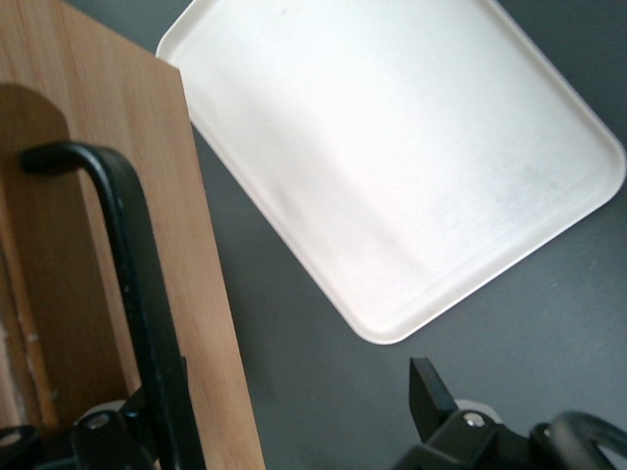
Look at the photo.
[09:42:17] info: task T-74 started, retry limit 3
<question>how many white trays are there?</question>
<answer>just one</answer>
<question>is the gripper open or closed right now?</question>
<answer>the gripper is open.</answer>
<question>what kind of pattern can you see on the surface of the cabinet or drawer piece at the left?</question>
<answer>a light wood grain</answer>
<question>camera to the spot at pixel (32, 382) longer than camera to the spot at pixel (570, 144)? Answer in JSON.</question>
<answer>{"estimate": false}</answer>
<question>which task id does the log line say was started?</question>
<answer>T-74</answer>
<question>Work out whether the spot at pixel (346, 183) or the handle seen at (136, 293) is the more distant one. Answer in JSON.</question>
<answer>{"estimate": "spot at pixel (346, 183)"}</answer>
